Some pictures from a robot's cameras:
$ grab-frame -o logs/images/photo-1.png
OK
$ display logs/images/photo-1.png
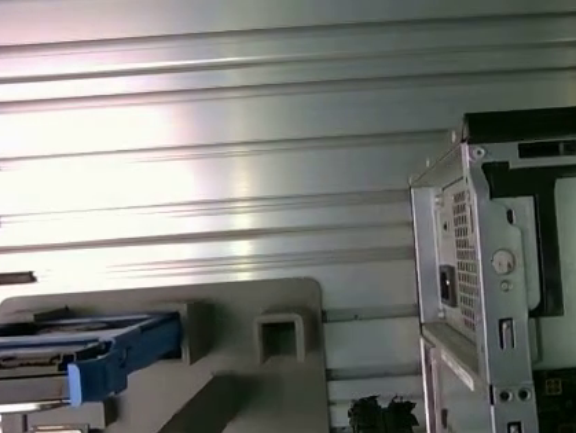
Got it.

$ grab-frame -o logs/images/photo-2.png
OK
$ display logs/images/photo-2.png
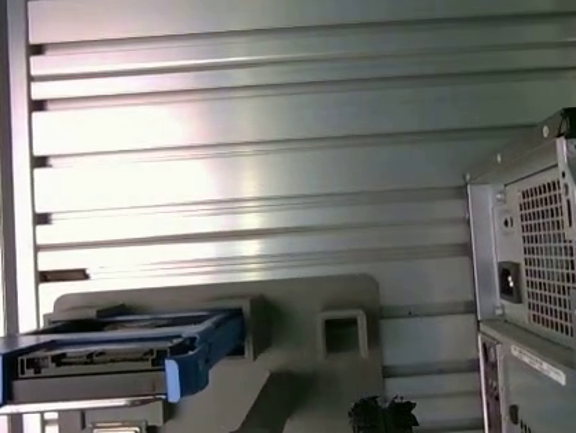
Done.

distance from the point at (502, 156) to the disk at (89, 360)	8.5 inches
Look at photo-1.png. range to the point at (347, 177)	14.7 inches
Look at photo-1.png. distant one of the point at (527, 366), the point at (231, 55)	the point at (231, 55)
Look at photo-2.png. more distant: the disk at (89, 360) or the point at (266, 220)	the point at (266, 220)
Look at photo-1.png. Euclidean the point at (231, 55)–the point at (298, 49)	1.9 inches
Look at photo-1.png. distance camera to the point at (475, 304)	8.0 inches
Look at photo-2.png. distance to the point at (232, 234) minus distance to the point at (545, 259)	4.7 inches
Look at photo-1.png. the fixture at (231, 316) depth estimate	14.6 inches
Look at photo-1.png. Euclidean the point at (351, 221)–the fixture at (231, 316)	4.1 inches
